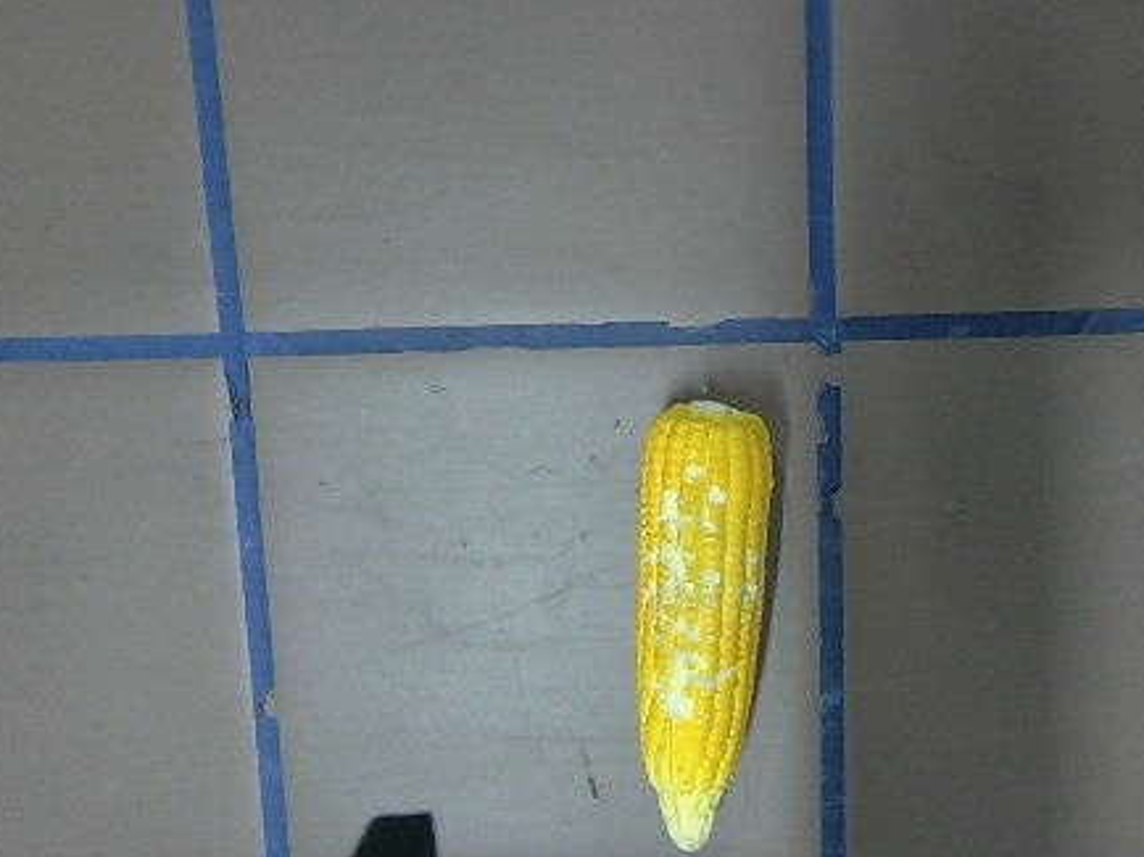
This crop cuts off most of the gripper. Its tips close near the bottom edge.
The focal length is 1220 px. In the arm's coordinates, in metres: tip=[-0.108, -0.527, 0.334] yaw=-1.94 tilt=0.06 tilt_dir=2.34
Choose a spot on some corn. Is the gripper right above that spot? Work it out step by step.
Corn: at (707, 481)
Going straight down, the gripper lands at: (757, 427)
Offset right in the image ≈ -0.019 m
Offset up in the image ≈ -0.017 m
Image right, in the arm's axes = (cos(yaw), sin(yaw)) = (cos(-1.94), sin(-1.94)) = (-0.361, -0.933)
Image up, in the arm's axes = (-sin(yaw), cos(yaw)) = (0.933, -0.361)
Move = offset right × image right + offset up × image up = -0.019 × (-0.361, -0.933) + (-0.017) × (0.933, -0.361) = (-0.009, 0.024) m
New position = tip + move = (-0.108, -0.527) + (-0.009, 0.024) = (-0.117, -0.503) m
Distance to move = √((-0.009)² + 0.024²) = 0.026 m
Lined up (within 0.02 m)? 0.026 ≥ 0.02, so no
